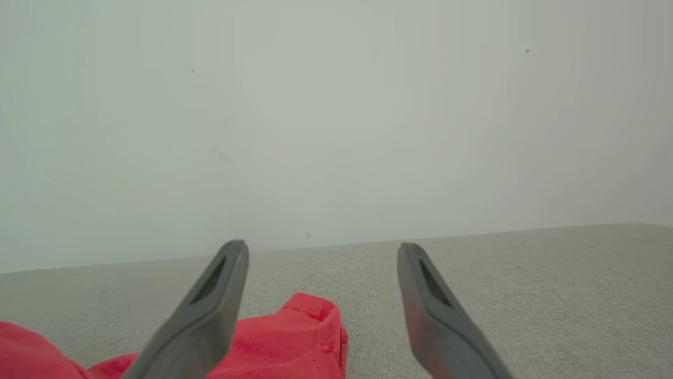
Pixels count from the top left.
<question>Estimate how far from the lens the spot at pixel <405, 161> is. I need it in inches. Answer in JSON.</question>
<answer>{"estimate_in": 27.1}</answer>
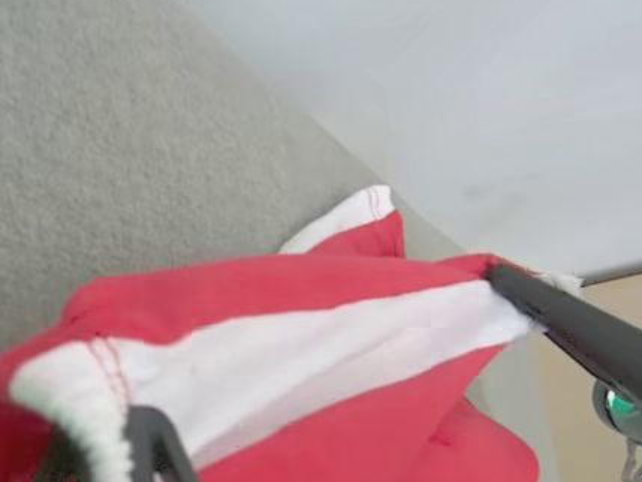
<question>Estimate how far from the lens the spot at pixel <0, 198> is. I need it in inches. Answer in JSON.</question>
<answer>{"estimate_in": 5.9}</answer>
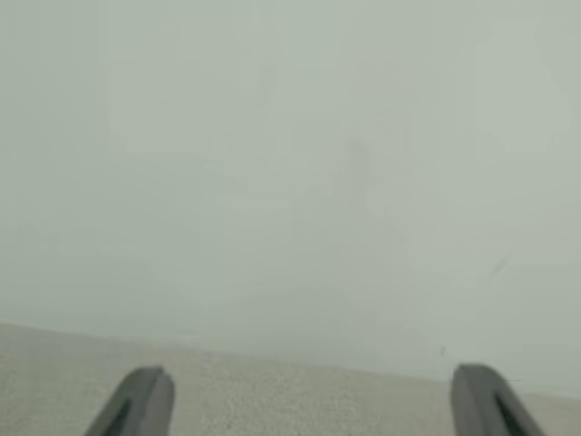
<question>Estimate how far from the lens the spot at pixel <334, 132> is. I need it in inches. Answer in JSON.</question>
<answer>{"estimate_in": 25.5}</answer>
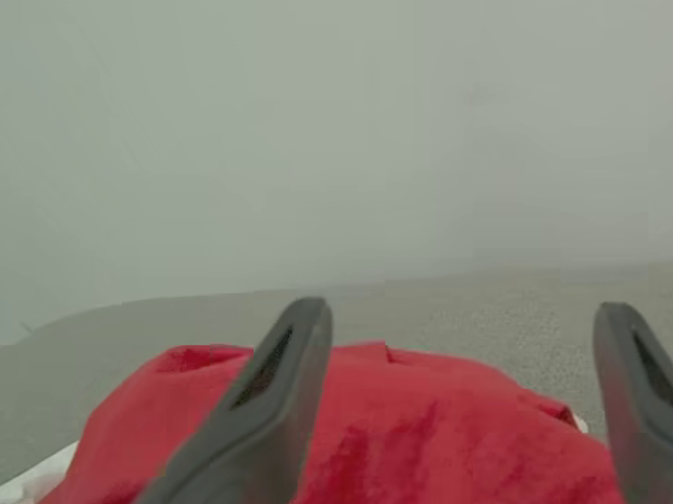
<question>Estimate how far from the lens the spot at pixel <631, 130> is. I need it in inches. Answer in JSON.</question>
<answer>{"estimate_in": 23.0}</answer>
